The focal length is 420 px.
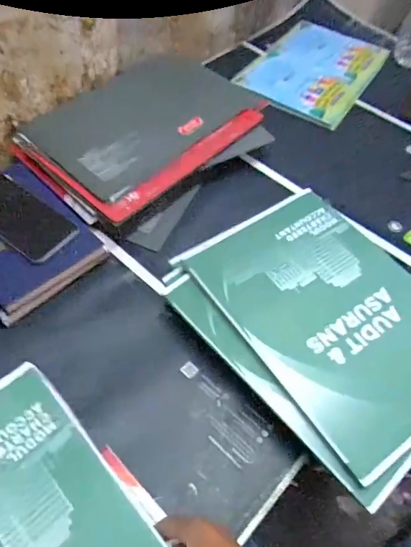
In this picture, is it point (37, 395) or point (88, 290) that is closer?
point (37, 395)

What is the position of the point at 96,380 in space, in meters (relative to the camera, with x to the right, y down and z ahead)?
(-0.128, 0.126, 0.497)

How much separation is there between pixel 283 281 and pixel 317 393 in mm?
137

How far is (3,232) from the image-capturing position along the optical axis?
22.14 inches

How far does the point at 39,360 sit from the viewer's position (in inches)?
19.94

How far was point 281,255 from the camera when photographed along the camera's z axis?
0.53 m

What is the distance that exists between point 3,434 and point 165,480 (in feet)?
0.57

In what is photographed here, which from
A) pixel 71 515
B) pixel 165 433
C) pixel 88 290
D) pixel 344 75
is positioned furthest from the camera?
pixel 344 75

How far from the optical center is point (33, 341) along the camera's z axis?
20.51 inches

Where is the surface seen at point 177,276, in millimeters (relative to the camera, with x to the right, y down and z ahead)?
(-36, 4, 543)

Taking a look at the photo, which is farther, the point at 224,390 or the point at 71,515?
the point at 224,390

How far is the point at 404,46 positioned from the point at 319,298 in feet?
2.46

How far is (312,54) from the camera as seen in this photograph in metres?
0.89

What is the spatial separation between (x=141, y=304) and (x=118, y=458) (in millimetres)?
187

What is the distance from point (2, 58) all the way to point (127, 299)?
38.5 centimetres

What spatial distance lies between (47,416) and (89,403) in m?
0.10

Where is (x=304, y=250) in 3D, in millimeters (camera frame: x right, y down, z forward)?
(125, -29, 537)

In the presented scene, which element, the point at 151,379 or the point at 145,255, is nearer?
the point at 151,379

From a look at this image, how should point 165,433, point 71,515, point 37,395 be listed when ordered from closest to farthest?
point 71,515 → point 37,395 → point 165,433

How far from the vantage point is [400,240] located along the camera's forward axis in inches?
25.48

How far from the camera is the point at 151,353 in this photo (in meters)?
0.52

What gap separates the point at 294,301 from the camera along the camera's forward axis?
0.49m

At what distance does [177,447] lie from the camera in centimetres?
47.1
